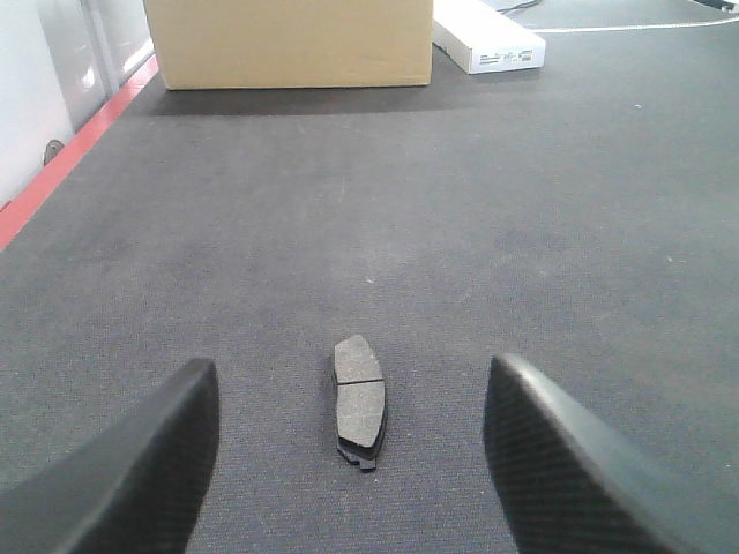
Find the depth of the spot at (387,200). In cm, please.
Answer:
64.9
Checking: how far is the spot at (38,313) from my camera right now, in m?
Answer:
0.497
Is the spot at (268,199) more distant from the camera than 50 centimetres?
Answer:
Yes.
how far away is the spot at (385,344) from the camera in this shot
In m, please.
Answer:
0.451
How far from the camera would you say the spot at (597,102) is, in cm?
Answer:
88.8
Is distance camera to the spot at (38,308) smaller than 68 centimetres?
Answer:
Yes.
